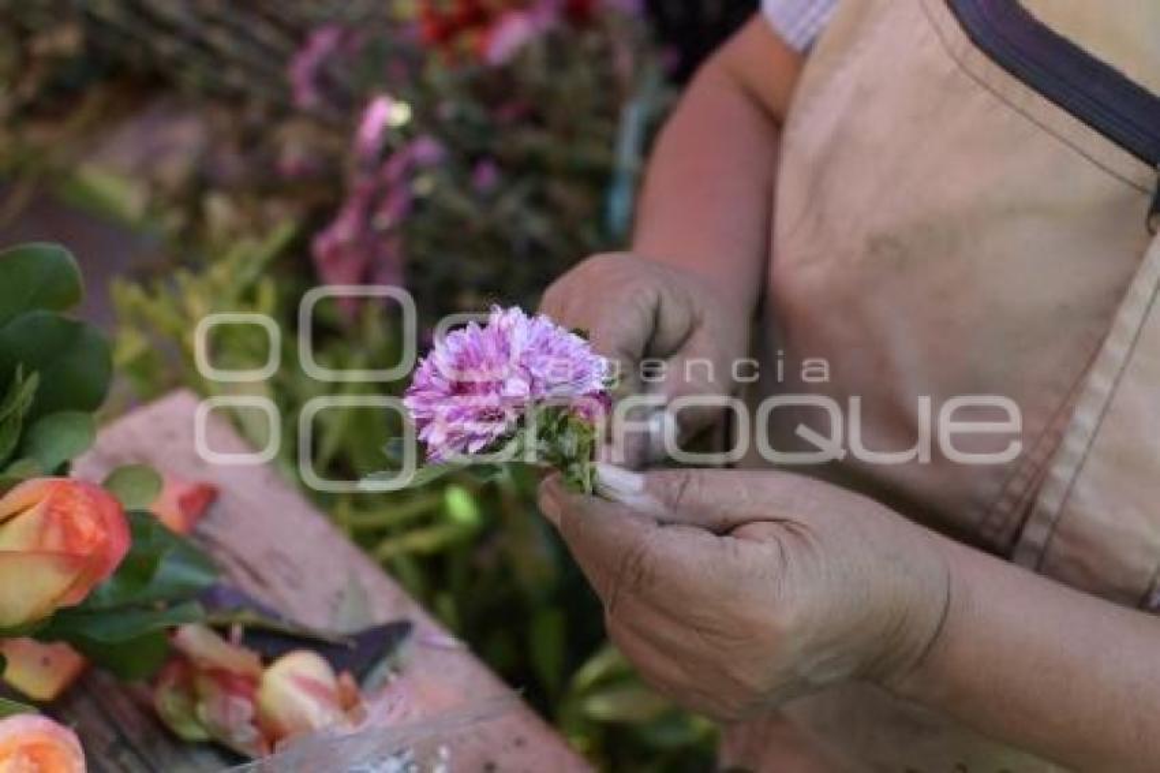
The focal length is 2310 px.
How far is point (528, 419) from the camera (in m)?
0.75
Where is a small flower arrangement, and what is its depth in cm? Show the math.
Pixel: (511, 396)
Edge pixels: (407, 396), (609, 399)
Apparent size = sqrt((609 - 407)**2 + (399 - 396)**2) = 202 px
Real size ~ 6.5 cm
Distance = focal length * real size / apparent size = 2310 * 6.5 / 202 = 74.3 cm
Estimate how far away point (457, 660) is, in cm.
92.6
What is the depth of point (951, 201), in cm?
88.2
